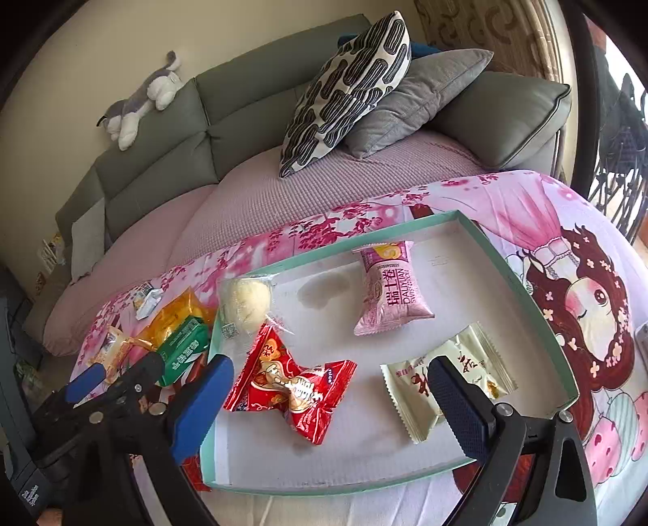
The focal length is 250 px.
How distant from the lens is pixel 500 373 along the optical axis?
142 mm

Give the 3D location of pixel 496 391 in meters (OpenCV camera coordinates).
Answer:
(0.119, 0.075, 0.136)

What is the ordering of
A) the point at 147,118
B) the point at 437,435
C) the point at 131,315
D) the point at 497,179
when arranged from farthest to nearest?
the point at 147,118 > the point at 131,315 > the point at 497,179 > the point at 437,435

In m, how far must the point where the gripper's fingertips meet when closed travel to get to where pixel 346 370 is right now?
0.06

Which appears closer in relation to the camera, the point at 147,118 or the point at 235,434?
the point at 235,434

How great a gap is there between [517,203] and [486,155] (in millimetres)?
157

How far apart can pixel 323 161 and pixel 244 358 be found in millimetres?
417

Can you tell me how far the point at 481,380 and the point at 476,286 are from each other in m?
0.10

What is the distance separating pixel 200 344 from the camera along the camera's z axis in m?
0.23

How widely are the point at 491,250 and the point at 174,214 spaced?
0.89m

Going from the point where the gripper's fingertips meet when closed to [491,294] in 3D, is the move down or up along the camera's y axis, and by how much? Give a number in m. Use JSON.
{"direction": "up", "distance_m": 0.028}

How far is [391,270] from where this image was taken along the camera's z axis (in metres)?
0.21

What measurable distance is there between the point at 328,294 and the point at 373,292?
6.6 centimetres

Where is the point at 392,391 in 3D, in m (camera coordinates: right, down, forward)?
(0.046, 0.076, 0.164)

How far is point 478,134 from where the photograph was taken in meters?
0.35

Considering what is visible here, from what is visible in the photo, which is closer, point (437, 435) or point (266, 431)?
point (437, 435)

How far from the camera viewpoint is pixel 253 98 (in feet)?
2.40

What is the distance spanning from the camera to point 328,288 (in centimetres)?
26.7

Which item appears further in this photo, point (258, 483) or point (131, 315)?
point (131, 315)

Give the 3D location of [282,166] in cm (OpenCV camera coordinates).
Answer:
(-10.0, -25.5, 48.5)

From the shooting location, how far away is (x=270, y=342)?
18.3 centimetres

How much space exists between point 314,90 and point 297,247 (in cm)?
34.6

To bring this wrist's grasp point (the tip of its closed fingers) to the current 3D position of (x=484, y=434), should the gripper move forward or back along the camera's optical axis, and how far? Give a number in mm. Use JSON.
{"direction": "back", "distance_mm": 72}

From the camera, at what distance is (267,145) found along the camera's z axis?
2.580 feet

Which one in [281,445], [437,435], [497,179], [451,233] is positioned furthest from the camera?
[497,179]

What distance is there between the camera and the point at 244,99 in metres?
0.73

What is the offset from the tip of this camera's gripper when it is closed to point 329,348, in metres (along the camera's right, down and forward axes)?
(-0.001, 0.020, 0.090)
